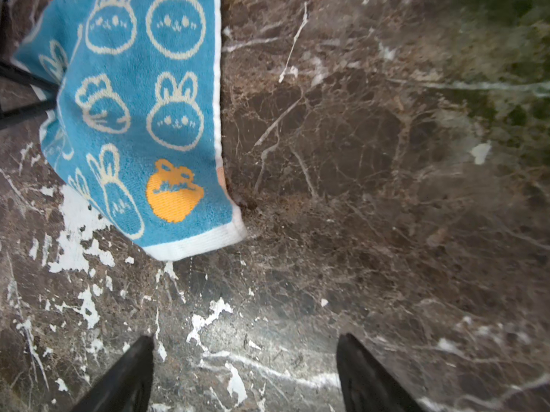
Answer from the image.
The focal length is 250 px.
Which side of the fingers is the blue towel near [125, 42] on, and how far over in mm? A rough figure will do. Tell me briefly.
Roughly 97 mm left.

Which way in the onboard image, up or down, gets the tool pointing at the blue towel? Tell me briefly.
Should be up.

